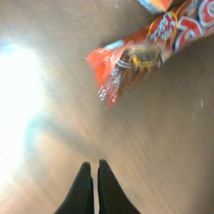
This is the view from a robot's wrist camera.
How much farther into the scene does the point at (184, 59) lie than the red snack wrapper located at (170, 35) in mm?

33 millimetres

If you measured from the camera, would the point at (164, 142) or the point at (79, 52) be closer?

the point at (79, 52)

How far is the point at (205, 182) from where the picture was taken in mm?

269 millimetres

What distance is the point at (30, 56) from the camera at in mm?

169 millimetres

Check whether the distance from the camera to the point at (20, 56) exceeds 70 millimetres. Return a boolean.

true

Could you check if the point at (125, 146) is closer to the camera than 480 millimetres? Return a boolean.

true

